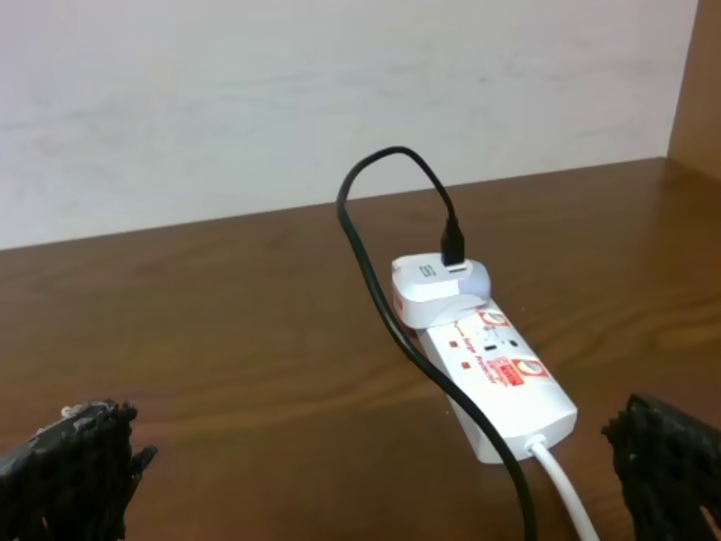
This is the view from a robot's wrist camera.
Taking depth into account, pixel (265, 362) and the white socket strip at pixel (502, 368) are 17 cm apart.
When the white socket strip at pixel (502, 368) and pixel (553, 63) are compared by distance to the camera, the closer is the white socket strip at pixel (502, 368).
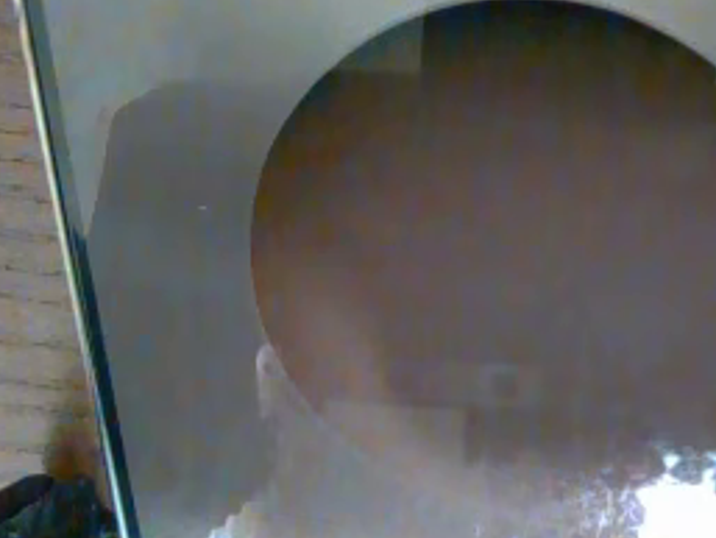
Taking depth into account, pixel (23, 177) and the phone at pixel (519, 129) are 5 cm apart.
